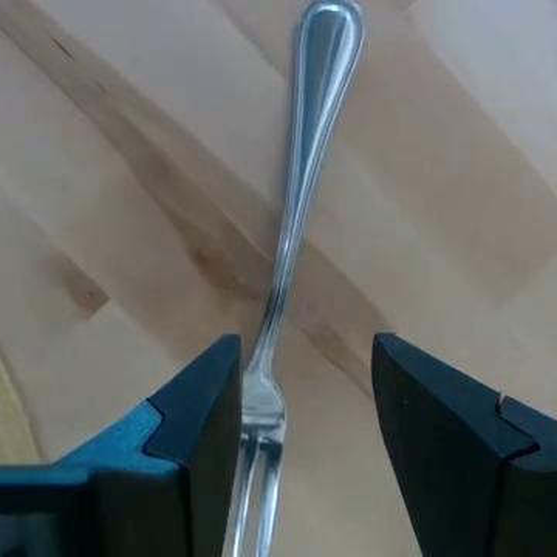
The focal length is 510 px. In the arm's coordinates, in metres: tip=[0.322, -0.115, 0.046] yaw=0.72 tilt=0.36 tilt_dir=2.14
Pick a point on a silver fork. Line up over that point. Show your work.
Silver fork: at (280, 279)
Where the gripper would land: (293, 332)
Gap right in the picture: about -0.005 m
Gap up in the picture: about 0.017 m
Picture right, in the arm's axes = (cos(yaw), sin(yaw)) = (cos(0.72), sin(0.72)) = (0.752, 0.659)
Picture up, in the arm's axes = (-sin(yaw), cos(yaw)) = (-0.659, 0.752)
Move = gap right * picture right + gap up * picture up = -0.005 * (0.752, 0.659) + 0.017 * (-0.659, 0.752) = (-0.015, 0.009) m
New position = tip + move = (0.322, -0.115) + (-0.015, 0.009) = (0.307, -0.106) m
Distance to move = sqrt((-0.015)^2 + 0.009^2) = 0.017 m
Lined up before the move (within 0.02 m)? 0.017 < 0.02, so yes
